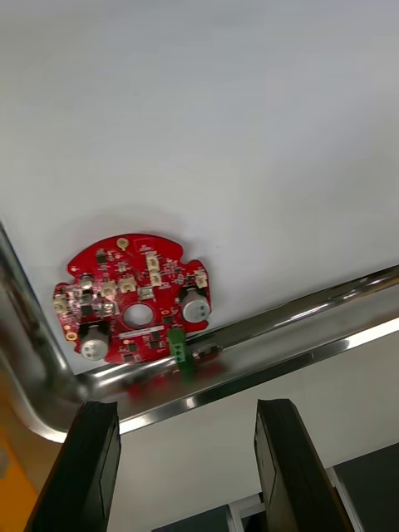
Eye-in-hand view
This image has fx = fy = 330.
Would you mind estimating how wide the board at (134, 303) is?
9.0 cm
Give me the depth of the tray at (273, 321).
22.3 cm
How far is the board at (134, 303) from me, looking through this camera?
19.6 cm
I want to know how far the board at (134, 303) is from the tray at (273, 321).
9.6 cm
